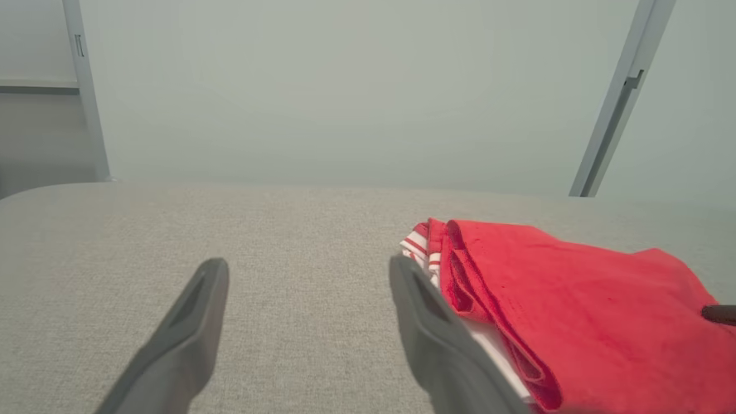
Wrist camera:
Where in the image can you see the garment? (603, 327)
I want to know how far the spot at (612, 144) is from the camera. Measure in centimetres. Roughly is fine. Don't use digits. Eighty-nine centimetres
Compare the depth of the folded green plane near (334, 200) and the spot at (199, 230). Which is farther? Not found
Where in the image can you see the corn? No corn in this image
